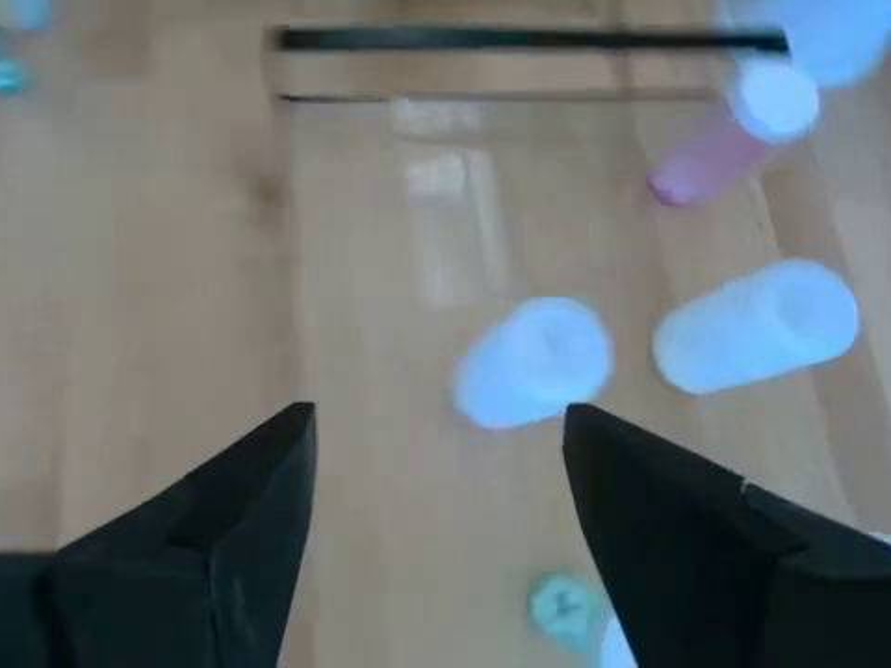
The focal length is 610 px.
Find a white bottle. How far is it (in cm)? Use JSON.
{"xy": [773, 325], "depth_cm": 17.7}
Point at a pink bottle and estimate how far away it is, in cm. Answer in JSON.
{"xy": [763, 117], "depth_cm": 19.5}
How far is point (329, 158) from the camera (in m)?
0.242
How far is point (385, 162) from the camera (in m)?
0.243
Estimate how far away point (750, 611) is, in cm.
6.0
